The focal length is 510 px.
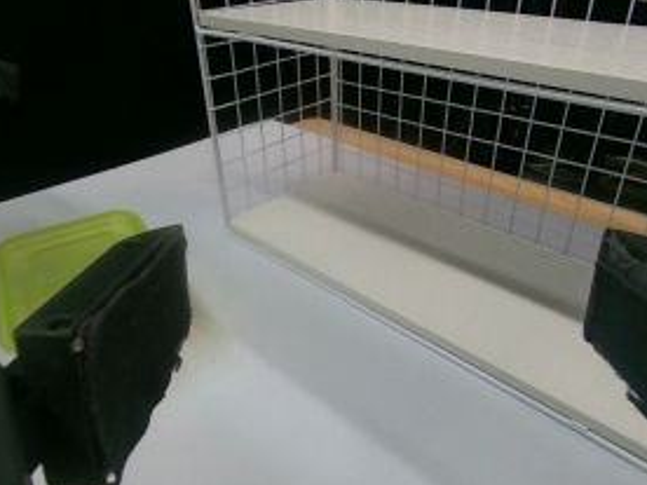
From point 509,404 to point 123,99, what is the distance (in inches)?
32.05

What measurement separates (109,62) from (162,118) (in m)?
0.133

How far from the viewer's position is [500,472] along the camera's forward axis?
0.905 feet

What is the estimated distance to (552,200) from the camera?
51.3cm

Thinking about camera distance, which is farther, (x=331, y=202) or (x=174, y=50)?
(x=174, y=50)

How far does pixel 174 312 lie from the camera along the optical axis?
0.299 ft

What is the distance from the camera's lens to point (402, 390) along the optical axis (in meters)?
0.327

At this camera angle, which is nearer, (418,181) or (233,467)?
(233,467)

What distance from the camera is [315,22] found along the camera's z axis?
0.369 m

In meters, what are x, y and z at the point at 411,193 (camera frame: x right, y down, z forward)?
(0.093, -0.052, 0.533)

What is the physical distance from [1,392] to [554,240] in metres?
0.462

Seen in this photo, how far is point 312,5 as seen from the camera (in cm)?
45.8

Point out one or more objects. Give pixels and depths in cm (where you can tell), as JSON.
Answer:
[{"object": "tray", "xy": [57, 261], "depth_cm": 41.4}, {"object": "wire rack", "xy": [545, 162]}]

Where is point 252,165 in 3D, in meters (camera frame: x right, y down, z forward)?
(-0.088, -0.097, 0.637)

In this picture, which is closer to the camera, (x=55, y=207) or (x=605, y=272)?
(x=605, y=272)

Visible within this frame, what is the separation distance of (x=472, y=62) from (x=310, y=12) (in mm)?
197

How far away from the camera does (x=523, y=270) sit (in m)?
0.407

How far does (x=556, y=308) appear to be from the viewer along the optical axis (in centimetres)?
36.6
